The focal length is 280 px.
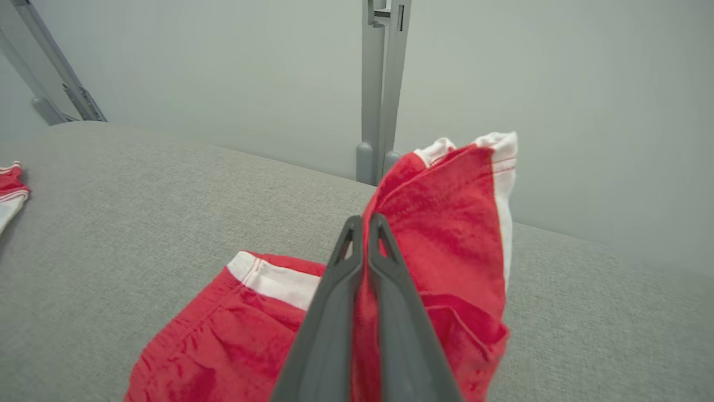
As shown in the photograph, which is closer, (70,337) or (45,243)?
(70,337)

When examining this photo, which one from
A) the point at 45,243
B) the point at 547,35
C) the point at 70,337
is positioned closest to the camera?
the point at 70,337

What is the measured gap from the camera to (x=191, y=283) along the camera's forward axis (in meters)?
0.229

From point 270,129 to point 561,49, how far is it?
593 mm

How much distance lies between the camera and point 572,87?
15.73 inches

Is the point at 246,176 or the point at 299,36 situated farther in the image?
the point at 299,36

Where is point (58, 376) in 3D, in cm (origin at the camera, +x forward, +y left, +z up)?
(17.9, 20.8, -12.2)

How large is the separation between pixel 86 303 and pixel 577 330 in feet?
1.285

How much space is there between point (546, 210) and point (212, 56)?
77.8cm

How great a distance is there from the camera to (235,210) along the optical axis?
29.3 centimetres

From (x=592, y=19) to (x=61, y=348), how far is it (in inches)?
25.18

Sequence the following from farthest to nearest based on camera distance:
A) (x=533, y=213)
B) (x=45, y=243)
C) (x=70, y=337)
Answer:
(x=533, y=213) → (x=45, y=243) → (x=70, y=337)

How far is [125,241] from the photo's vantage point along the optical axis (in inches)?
10.23

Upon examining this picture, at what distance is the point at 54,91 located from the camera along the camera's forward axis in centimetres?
84.6

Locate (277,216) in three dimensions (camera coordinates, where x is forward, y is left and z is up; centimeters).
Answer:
(28.8, 8.2, -1.6)

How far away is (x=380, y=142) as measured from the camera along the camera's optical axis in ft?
1.947

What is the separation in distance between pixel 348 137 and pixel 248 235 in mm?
405

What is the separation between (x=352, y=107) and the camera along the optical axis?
57.0 centimetres

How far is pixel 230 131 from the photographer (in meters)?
0.756

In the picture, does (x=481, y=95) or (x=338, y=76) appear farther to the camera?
(x=338, y=76)

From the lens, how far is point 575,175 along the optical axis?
48.2cm

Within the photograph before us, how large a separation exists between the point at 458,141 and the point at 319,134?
307 mm

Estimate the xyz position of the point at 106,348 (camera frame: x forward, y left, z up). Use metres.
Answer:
(0.193, 0.182, -0.107)
